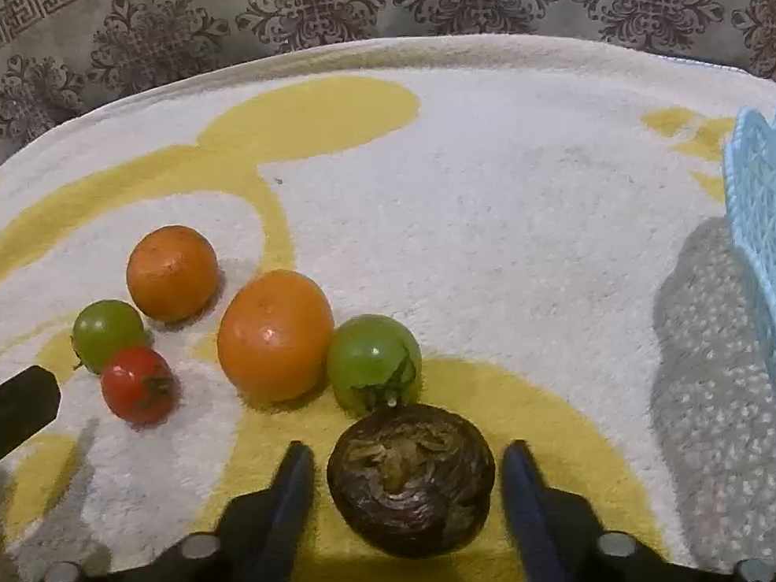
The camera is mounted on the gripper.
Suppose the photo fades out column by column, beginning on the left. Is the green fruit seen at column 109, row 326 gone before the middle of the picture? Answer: yes
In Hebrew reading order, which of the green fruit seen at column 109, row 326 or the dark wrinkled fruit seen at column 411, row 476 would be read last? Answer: the green fruit
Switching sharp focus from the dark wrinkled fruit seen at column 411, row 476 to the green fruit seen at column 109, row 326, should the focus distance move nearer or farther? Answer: farther
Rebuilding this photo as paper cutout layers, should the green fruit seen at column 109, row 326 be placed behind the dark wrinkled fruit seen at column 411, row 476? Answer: yes
